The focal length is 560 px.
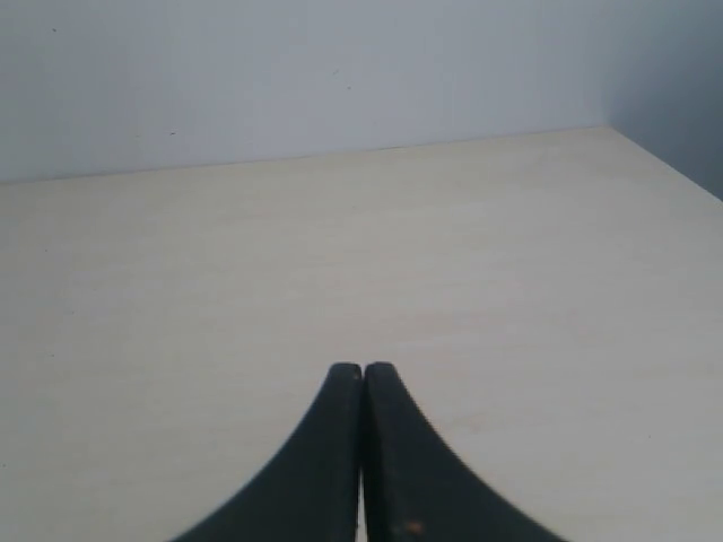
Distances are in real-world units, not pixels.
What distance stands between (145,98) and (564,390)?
495 mm

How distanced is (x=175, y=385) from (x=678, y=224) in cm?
45.4

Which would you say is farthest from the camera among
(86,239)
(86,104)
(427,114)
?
(427,114)

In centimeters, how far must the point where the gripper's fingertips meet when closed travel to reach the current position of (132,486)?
24.3

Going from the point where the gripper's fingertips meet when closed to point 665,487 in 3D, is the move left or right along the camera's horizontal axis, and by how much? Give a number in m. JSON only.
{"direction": "right", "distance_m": 0.163}

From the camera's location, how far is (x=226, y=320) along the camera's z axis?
0.420 m

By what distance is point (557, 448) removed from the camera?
1.044 feet

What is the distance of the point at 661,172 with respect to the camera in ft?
1.995

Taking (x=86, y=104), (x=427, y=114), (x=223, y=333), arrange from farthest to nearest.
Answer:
(x=427, y=114) > (x=86, y=104) > (x=223, y=333)

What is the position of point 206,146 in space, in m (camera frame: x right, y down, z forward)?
(-0.175, -0.117, 0.636)

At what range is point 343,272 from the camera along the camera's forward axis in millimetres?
466

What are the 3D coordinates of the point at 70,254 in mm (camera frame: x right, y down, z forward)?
(-257, 5, 500)

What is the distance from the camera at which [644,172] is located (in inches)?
23.98

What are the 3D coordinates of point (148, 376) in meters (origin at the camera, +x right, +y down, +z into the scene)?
(-0.141, 0.086, 0.375)

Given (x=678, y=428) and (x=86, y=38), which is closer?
(x=678, y=428)

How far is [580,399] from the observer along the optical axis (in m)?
0.348

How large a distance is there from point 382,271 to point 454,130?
10.86 inches

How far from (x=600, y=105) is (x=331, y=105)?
0.326 meters

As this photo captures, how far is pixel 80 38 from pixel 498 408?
511 mm

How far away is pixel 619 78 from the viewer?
2.155ft

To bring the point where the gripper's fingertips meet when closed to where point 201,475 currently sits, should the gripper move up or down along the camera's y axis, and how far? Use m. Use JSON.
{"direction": "down", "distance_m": 0.094}

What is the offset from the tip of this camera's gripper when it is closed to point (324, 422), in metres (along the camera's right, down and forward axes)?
(-0.005, -0.004, -0.030)

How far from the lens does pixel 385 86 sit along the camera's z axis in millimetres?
621

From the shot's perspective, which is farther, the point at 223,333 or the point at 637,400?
the point at 223,333

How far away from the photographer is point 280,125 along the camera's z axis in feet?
2.078

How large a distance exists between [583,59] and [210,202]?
0.443 meters

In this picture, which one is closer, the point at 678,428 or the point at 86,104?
the point at 678,428
